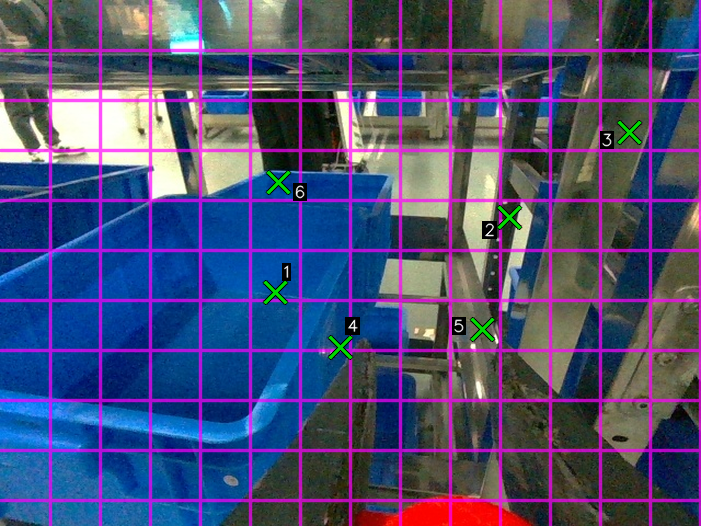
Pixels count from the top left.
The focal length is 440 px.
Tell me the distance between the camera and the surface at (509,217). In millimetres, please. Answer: 999 millimetres
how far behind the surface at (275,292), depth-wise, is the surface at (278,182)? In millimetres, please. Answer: 338 millimetres
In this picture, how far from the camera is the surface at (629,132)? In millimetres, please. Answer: 218 millimetres
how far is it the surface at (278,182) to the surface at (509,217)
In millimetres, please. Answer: 547 millimetres
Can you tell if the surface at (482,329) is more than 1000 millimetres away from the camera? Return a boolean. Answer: False
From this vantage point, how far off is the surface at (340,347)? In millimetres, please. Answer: 501 millimetres
